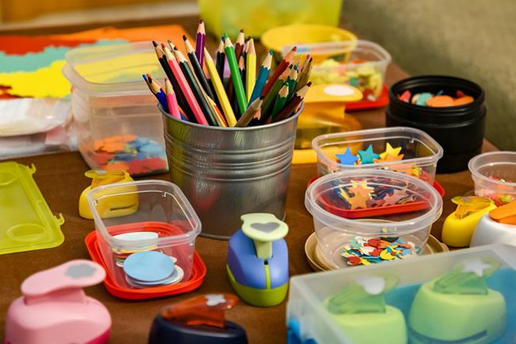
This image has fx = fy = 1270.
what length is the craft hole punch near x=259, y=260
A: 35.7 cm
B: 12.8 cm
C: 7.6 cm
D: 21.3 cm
C
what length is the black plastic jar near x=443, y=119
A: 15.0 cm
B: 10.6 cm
B
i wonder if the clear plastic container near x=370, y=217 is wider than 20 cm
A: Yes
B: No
B
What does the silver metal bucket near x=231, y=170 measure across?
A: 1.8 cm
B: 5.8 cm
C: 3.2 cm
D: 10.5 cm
D
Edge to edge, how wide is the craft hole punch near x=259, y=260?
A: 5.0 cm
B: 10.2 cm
A
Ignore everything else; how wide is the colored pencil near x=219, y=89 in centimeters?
0.8 cm.
